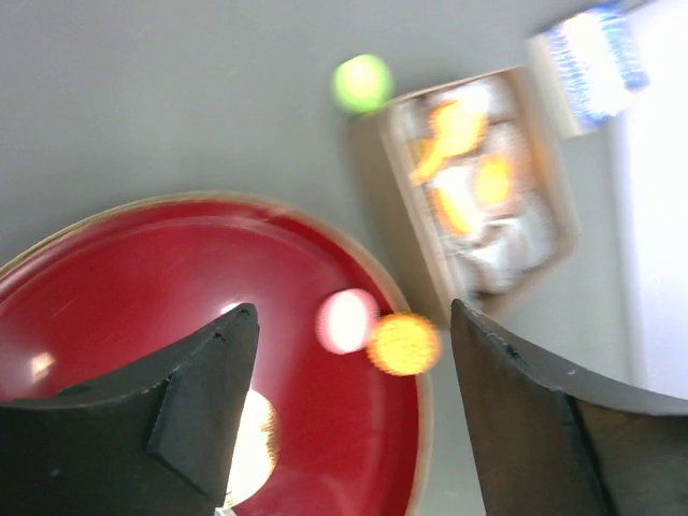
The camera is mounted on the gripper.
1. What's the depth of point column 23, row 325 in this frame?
207 mm.
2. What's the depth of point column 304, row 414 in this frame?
297 mm.
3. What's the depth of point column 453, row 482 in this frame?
387 mm.
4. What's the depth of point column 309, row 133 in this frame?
324 mm.
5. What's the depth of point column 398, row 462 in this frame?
329 mm.
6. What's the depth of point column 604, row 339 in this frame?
607 mm.
